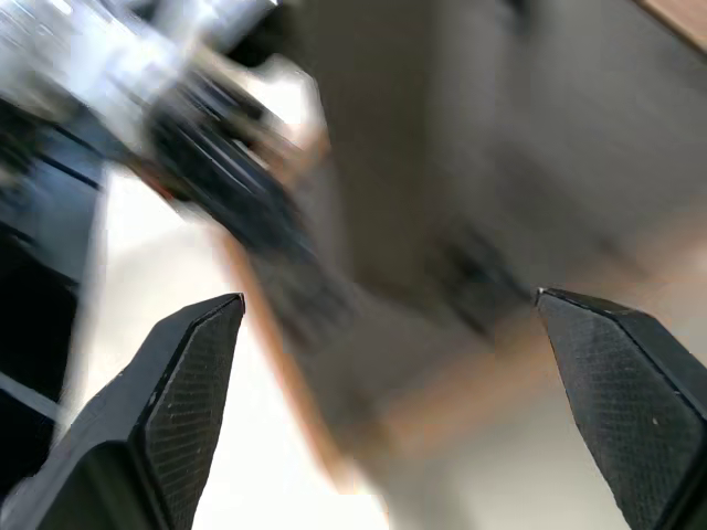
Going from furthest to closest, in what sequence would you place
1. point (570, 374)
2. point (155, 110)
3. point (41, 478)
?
point (155, 110)
point (570, 374)
point (41, 478)

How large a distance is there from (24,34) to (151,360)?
0.218m

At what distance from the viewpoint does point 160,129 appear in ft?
0.531

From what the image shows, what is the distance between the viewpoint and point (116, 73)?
0.172 metres

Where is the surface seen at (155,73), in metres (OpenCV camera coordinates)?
(-0.074, -0.074, 0.167)

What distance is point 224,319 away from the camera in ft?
0.289

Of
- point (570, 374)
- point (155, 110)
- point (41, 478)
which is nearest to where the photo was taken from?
point (41, 478)

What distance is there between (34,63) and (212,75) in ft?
0.357

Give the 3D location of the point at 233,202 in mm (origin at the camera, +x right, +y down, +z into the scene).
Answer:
(-40, -22, 154)

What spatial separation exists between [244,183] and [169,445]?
0.102 m

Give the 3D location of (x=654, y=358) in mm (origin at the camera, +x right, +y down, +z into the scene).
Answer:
(48, 15, 67)

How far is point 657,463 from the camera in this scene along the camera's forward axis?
64mm

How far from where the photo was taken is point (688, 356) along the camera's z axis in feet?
0.219

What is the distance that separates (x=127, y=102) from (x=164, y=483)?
15.7 cm

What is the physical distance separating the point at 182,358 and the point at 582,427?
7.6 cm

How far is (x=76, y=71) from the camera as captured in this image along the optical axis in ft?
0.661

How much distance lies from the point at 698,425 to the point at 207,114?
0.165 metres

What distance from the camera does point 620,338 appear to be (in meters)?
0.073

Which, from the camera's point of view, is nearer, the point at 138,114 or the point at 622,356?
the point at 622,356

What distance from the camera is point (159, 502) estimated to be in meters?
0.062

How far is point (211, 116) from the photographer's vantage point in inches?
6.46

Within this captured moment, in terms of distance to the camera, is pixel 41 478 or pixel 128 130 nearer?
pixel 41 478

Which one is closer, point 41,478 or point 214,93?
point 41,478
